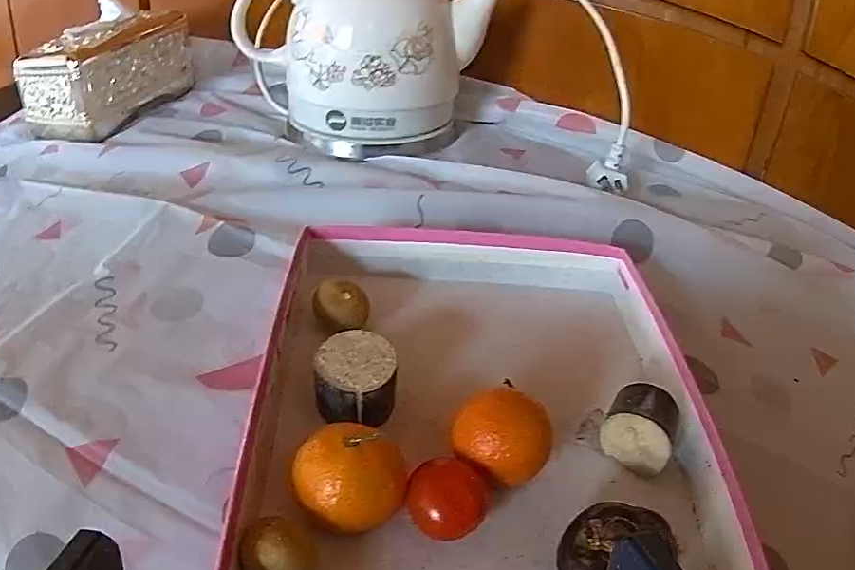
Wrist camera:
**Question:** Is the red tomato located at <444, 496> too wide to be grasped by fingers that can open only to 1.6 cm?
**Answer:** yep

**Question:** Toward the red tomato located at <444, 496>, does the white electric kettle located at <376, 49> need to move up or down in the image?
**Answer:** down

**Question:** Is the red tomato located at <444, 496> a place that the white electric kettle located at <376, 49> reaches by moving closer to the camera or farther from the camera?
**Answer:** closer

